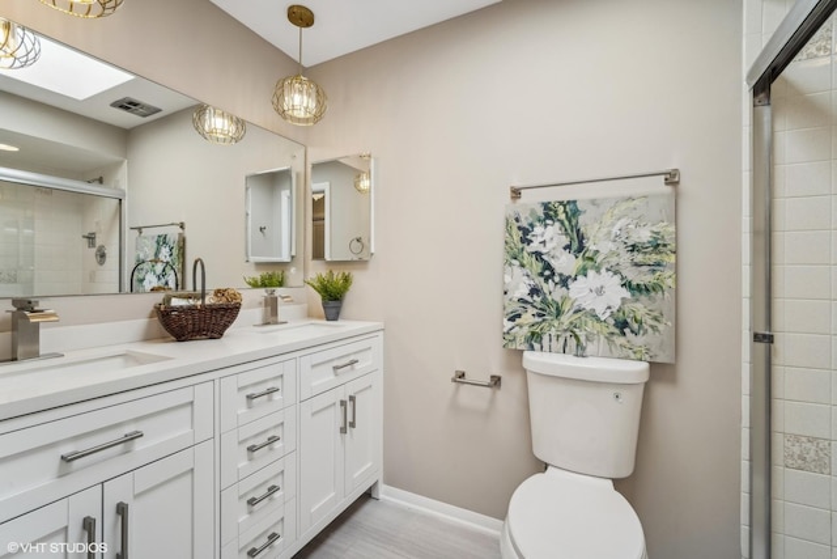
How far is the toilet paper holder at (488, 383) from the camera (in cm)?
178.5
